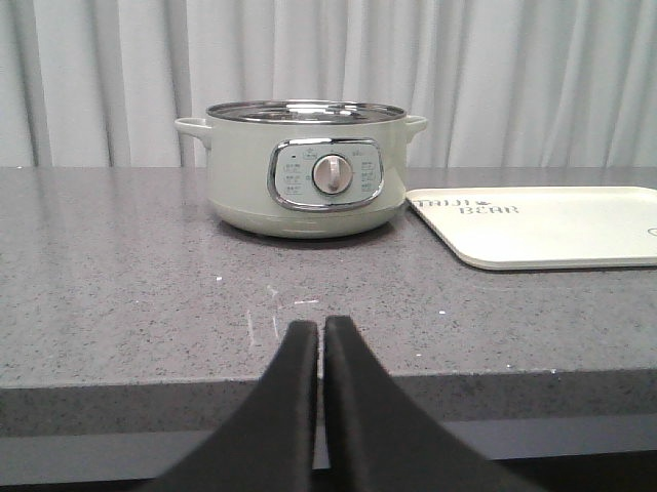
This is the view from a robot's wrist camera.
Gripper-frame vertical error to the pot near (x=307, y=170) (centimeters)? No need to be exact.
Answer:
Down: 7 cm.
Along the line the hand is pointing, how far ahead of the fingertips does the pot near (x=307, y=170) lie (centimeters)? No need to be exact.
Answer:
39 cm.
